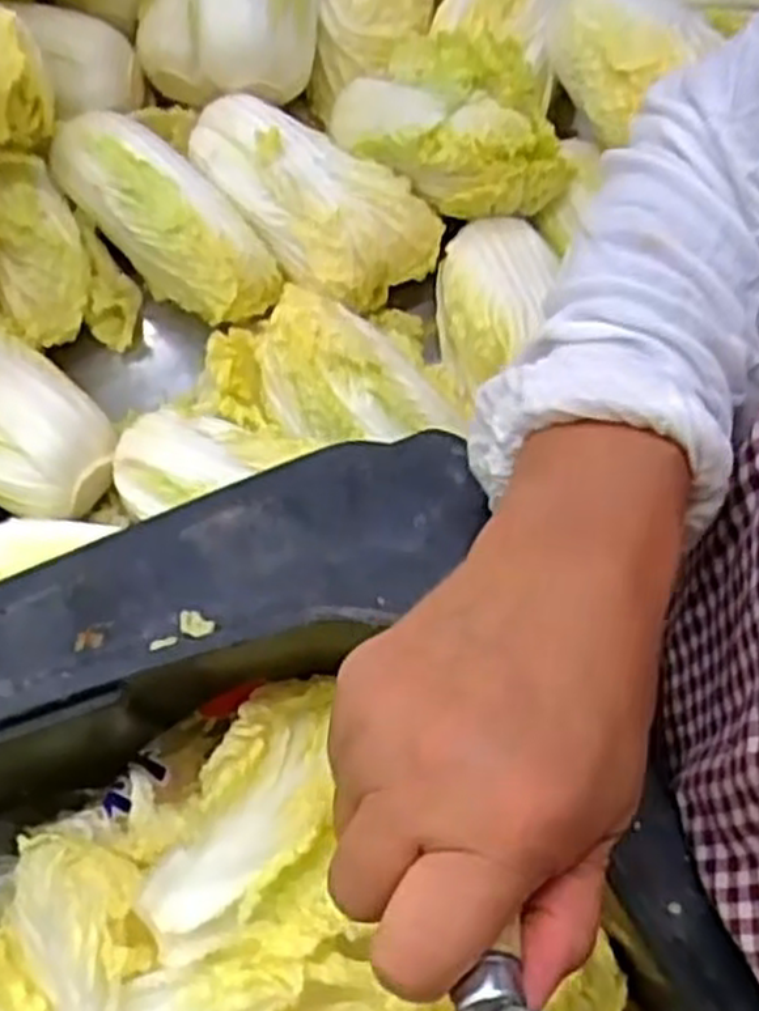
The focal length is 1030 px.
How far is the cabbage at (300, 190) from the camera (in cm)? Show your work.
Endpoints: (189, 137), (432, 271)
Real size ≈ 15.0 cm
Size in the image = √((432 - 189)² + (271 - 137)²) = 277 px
Depth = focal length × real size / size in the image = 1030 × 15.0 / 277 = 55.8 cm
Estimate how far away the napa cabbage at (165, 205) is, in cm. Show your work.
Endpoints: (77, 116), (252, 319)
Real size ≈ 14.3 cm
Size in the image = √((252 - 77)² + (319 - 116)²) = 268 px
Depth = focal length × real size / size in the image = 1030 × 14.3 / 268 = 55.0 cm
